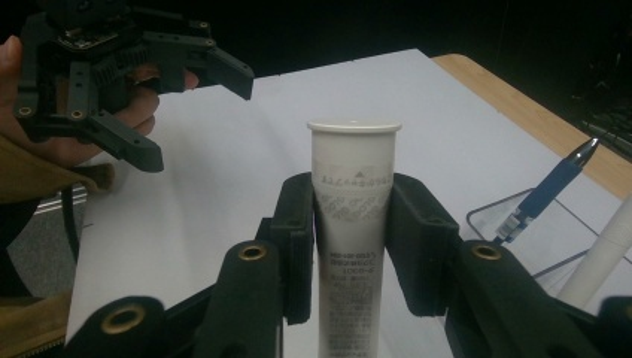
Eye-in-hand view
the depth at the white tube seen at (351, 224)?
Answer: 7.7 cm
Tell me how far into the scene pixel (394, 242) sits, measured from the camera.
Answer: 7.8 cm
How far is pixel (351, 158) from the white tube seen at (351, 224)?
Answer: 1.6 cm
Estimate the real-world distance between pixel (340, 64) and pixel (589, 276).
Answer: 43.1 cm
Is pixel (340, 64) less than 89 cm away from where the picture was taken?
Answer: yes
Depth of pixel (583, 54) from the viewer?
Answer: 132.3 cm
